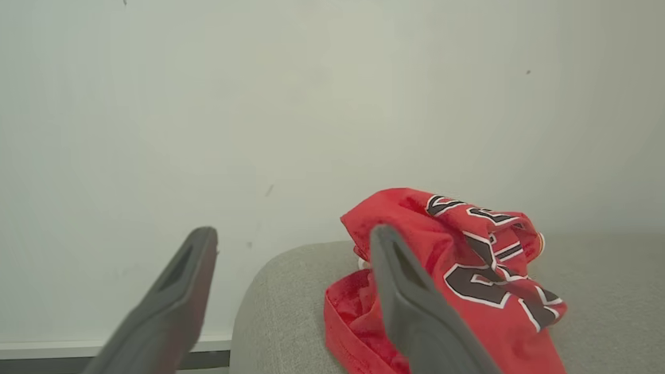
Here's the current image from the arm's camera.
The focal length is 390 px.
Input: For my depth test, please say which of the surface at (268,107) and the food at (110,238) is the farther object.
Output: No food in this image.
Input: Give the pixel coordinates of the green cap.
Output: Can't see any green cap.
